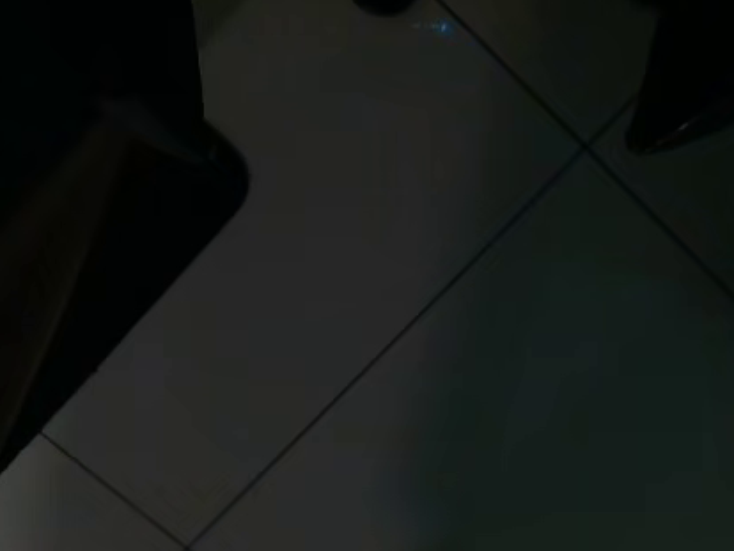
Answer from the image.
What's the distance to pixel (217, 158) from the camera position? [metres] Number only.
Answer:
0.641
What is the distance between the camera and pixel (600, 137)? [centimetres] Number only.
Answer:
63.5
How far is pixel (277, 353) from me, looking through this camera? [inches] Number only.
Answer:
27.9
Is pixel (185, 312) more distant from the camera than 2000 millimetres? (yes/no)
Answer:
no
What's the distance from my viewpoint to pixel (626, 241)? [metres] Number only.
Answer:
0.665
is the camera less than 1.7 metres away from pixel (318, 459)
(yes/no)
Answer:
yes
